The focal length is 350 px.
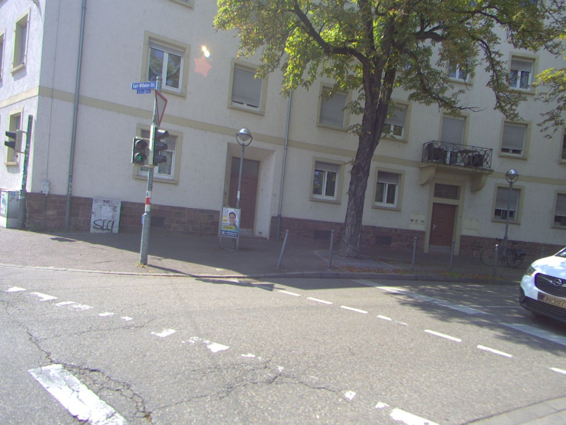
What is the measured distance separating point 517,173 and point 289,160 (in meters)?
9.10

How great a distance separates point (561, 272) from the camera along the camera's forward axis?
5.56 m

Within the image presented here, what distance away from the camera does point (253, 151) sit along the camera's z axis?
1405cm

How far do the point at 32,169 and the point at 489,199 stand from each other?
18.3m

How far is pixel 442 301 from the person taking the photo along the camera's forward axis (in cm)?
700

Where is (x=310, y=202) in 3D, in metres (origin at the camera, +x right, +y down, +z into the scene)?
(1.16, -0.39, 14.73)

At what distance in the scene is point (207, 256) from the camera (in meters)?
9.78

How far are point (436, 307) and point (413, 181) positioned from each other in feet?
34.1

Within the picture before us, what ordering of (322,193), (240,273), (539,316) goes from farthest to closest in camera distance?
(322,193) > (240,273) > (539,316)

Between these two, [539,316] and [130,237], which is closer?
[539,316]

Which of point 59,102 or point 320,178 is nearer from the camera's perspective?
point 59,102

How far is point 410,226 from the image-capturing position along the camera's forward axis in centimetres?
1593

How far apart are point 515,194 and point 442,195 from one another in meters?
3.31

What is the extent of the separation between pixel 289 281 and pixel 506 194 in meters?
14.0

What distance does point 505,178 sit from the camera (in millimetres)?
16429

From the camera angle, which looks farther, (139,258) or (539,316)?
(139,258)

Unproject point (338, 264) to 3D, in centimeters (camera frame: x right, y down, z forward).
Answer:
(164, 149, 1027)

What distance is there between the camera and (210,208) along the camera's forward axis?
13240 mm

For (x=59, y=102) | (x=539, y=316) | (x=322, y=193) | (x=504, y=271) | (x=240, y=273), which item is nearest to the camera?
(x=539, y=316)

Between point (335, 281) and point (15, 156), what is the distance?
37.5 feet

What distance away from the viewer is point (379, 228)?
15.6 m

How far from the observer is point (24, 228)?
1067 cm

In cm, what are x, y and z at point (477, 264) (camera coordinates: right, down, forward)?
(784, 201, 1374)
